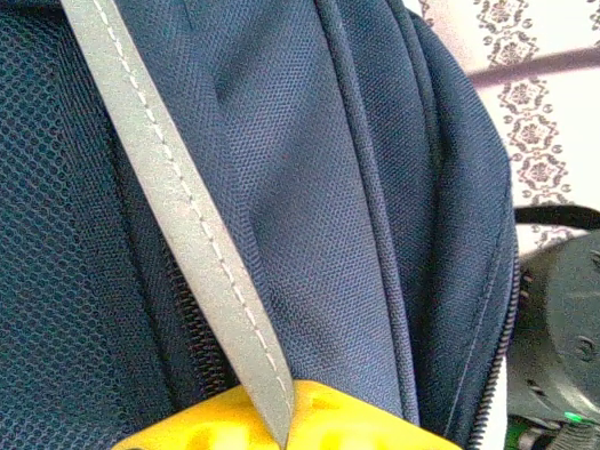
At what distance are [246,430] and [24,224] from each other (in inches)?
2.39

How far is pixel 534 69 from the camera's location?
2.110ft

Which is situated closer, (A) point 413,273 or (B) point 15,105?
(B) point 15,105

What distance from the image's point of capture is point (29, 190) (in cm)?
8.9

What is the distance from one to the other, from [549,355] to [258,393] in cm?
9.6

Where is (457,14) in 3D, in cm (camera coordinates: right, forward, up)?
(23.5, 68.7, 31.5)

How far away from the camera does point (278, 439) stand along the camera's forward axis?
2.59 inches

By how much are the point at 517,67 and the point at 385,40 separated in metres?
0.623

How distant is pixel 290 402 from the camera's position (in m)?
0.072

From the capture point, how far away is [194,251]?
71 mm

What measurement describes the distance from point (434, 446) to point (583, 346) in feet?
0.280

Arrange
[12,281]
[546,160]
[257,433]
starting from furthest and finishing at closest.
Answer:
[546,160] > [12,281] > [257,433]

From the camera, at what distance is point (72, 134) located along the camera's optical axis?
0.090 m

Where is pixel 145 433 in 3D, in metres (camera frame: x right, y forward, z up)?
(-0.024, 0.067, -0.032)

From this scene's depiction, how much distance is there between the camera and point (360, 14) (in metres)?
0.132

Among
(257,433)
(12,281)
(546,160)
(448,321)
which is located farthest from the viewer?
(546,160)

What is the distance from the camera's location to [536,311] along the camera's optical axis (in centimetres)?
13.0

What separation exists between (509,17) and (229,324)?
71.5 centimetres

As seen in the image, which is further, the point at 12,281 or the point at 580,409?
the point at 580,409

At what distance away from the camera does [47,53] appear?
0.092 m

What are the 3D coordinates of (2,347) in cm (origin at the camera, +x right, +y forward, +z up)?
(-6.0, 8.8, -2.5)
